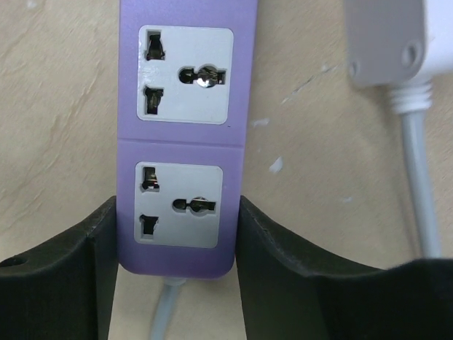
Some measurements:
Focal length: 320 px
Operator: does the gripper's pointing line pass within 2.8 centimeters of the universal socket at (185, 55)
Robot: Nope
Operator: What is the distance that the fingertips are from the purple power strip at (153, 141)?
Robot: Approximately 43 millimeters
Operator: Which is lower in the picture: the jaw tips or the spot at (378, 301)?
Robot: The spot at (378, 301)
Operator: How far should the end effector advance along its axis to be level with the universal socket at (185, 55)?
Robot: Approximately 17 millimeters
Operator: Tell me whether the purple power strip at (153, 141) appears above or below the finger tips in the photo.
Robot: Above
